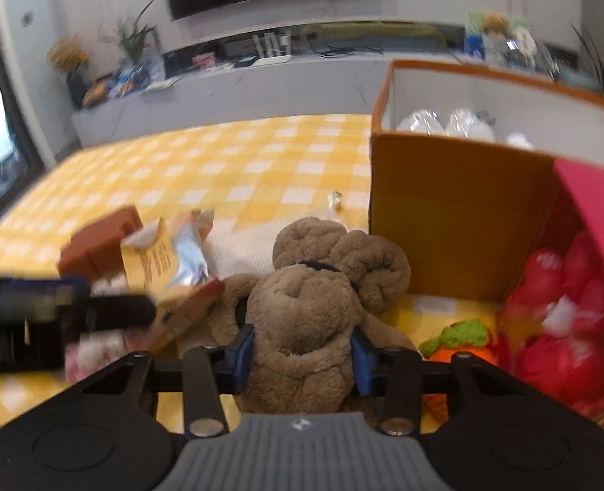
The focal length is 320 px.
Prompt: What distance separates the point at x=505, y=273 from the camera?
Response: Around 163 mm.

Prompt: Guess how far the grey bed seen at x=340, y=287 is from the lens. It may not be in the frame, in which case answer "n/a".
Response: n/a

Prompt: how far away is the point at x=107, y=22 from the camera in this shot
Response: Approximately 1525 mm.

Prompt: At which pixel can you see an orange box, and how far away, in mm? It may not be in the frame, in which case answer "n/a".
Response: x=439, y=206, 151 mm

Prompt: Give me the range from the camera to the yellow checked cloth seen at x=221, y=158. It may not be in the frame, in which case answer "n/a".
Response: That's 381 mm.

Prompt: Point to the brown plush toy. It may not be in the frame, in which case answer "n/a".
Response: x=308, y=306

